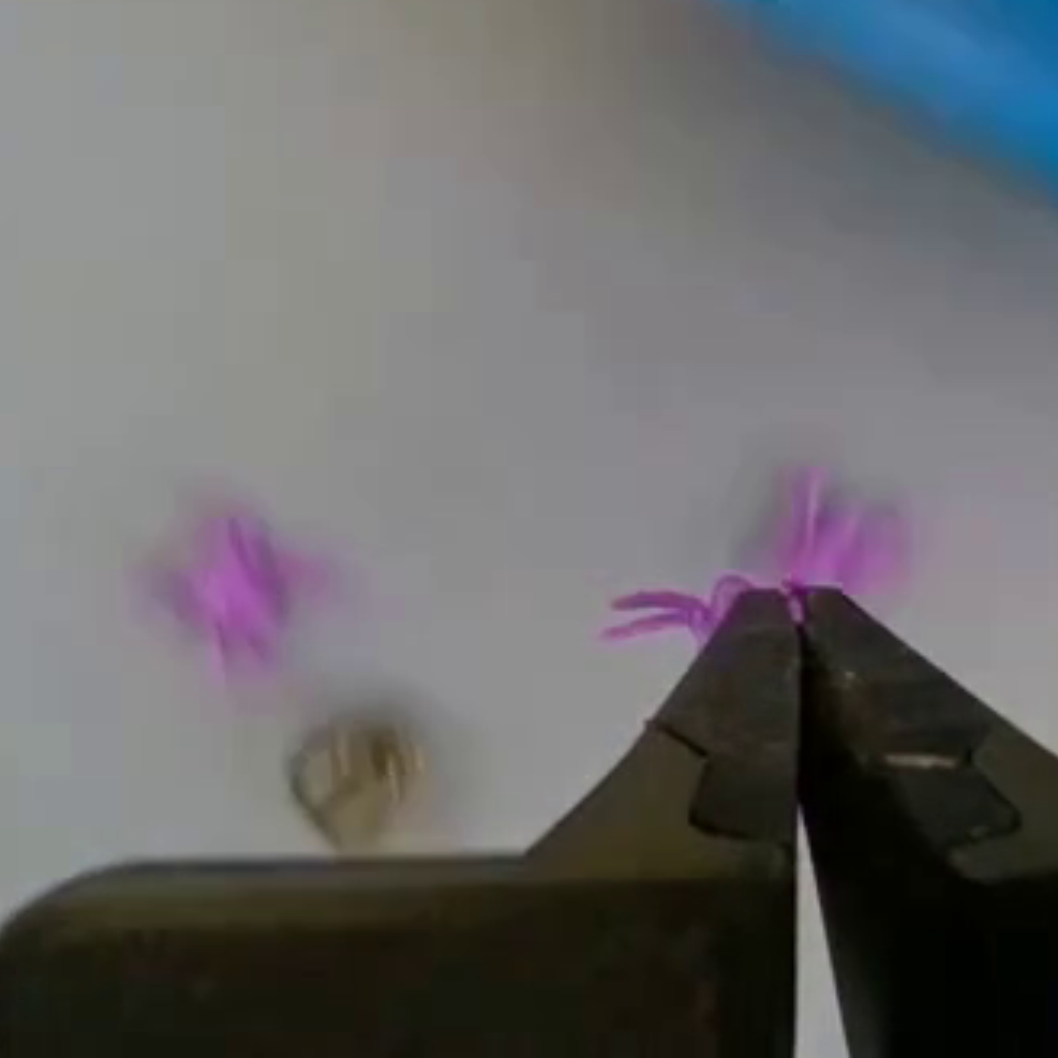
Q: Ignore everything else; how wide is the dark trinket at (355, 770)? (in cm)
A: about 2.1 cm
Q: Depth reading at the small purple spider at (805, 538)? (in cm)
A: about 18.1 cm
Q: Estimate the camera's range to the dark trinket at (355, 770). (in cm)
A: about 18.0 cm
